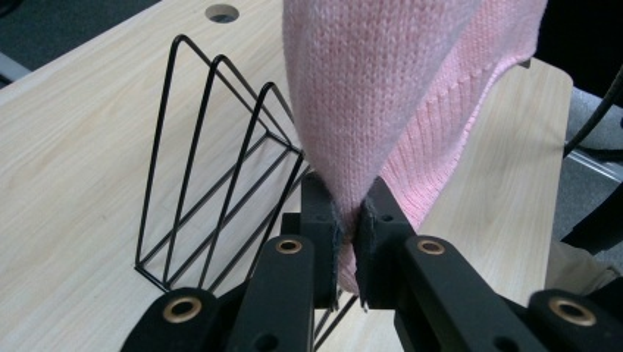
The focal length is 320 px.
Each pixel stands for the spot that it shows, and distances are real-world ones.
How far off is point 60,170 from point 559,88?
26.84 inches

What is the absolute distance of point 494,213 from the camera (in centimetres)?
35.9

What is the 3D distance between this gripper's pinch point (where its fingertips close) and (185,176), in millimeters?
130

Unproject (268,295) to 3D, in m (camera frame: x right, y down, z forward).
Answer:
(-0.008, 0.022, 0.058)

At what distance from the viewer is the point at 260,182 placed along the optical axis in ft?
1.101

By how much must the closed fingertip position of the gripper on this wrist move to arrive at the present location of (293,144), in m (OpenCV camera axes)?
(-0.031, -0.044, 0.255)

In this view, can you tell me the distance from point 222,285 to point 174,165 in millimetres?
138

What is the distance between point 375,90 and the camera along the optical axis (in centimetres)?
7.2

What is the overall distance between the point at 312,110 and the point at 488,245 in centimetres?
33.0

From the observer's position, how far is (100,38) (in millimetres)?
414

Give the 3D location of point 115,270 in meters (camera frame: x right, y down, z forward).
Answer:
(-0.169, 0.081, 0.273)

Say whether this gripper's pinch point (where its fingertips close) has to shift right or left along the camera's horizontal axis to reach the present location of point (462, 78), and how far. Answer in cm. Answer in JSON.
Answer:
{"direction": "right", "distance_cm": 3.7}

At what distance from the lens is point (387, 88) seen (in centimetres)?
7.1

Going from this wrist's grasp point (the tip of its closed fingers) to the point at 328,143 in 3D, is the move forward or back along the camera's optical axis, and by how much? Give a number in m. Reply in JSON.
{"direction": "back", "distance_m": 0.028}

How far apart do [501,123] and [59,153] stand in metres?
0.536

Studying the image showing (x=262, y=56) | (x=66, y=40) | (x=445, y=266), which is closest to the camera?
(x=445, y=266)

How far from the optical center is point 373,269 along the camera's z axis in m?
0.078

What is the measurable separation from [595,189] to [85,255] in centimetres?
160.1

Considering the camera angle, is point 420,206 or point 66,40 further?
point 66,40

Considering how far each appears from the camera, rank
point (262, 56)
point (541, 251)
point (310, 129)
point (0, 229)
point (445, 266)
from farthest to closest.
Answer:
point (262, 56) → point (541, 251) → point (0, 229) → point (310, 129) → point (445, 266)

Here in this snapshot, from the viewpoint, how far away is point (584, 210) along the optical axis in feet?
3.815

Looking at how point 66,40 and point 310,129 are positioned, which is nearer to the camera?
point 310,129

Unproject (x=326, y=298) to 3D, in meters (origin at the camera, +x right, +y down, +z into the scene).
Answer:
(0.004, 0.032, 0.083)

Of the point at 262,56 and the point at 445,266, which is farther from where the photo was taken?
the point at 262,56

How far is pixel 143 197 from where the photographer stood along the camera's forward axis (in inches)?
12.29

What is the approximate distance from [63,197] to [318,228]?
32.3 cm

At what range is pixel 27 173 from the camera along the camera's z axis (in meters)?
0.308
